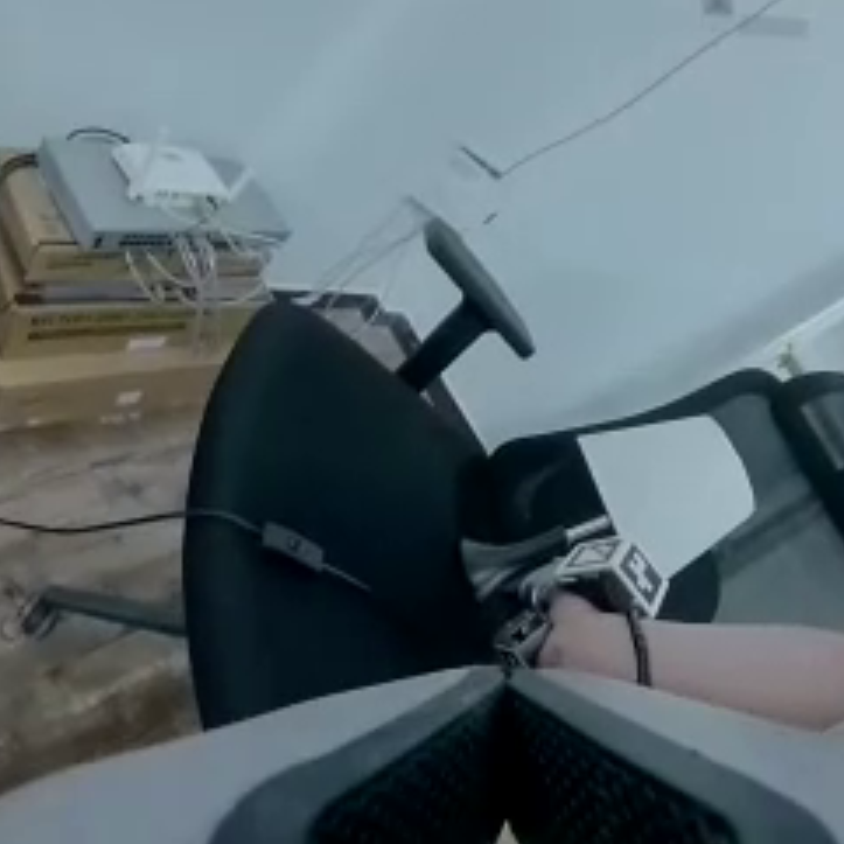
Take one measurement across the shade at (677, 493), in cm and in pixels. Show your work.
Physical span ≈ 15.6 cm
Edges: (645, 429), (705, 548)
Span in the image = sqrt((705 - 645)^2 + (548 - 429)^2) = 133 px
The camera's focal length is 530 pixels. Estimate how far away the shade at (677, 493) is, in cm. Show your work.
Distance from the camera = focal length * physical span / span in the image = 530 * 15.6 / 133 = 62.2 cm
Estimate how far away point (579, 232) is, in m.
1.464
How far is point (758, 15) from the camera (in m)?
1.157
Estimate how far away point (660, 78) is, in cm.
130.4
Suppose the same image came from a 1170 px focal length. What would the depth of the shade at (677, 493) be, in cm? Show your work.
Distance from the camera = focal length * physical span / span in the image = 1170 * 15.6 / 133 = 137.2 cm
